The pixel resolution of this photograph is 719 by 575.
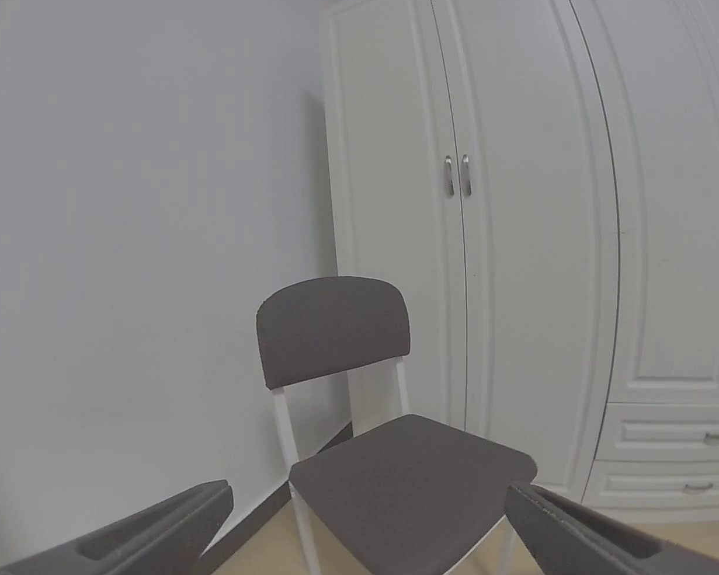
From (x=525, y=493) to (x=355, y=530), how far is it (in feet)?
1.368

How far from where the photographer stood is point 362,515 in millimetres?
386

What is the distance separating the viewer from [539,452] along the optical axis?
0.713m

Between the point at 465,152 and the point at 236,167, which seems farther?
the point at 236,167

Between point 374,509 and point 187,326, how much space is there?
0.609 metres

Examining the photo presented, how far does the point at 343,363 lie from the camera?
638mm

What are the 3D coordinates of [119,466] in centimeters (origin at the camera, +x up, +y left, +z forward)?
(-37.0, 53.6, 47.8)

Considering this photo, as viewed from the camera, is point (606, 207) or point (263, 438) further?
point (263, 438)

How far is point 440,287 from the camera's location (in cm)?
82.7

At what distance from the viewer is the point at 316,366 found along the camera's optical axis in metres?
0.598

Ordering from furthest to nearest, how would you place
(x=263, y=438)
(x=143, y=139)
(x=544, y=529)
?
(x=263, y=438) > (x=143, y=139) > (x=544, y=529)

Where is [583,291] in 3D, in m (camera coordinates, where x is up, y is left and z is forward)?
(0.009, -0.560, 0.650)

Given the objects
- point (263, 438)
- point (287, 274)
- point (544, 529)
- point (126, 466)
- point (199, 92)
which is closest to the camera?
point (544, 529)

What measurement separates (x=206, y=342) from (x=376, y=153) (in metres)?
0.718

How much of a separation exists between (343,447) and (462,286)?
51.4cm

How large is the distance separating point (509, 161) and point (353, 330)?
58.2 cm

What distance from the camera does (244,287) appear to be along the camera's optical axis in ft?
2.902

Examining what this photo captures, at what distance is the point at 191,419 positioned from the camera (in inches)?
26.39

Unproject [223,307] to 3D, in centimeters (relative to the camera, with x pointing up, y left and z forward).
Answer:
(-5.0, 38.2, 81.1)

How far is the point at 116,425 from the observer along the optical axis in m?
0.498

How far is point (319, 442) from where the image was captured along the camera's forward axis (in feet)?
3.740

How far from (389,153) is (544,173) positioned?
16.63 inches
